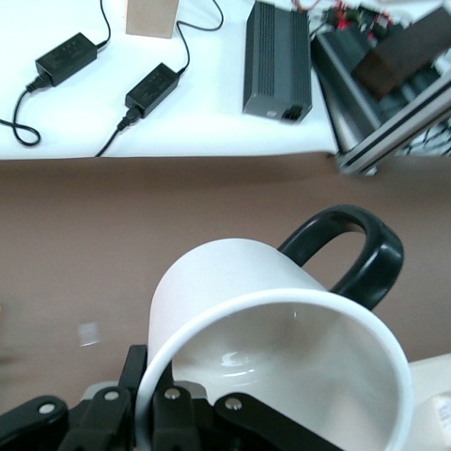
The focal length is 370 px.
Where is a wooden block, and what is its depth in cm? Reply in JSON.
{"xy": [150, 18], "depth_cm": 68.9}
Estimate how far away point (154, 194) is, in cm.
60.5
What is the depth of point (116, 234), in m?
0.571
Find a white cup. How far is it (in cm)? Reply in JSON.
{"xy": [242, 323], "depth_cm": 19.9}
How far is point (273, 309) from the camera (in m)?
0.198
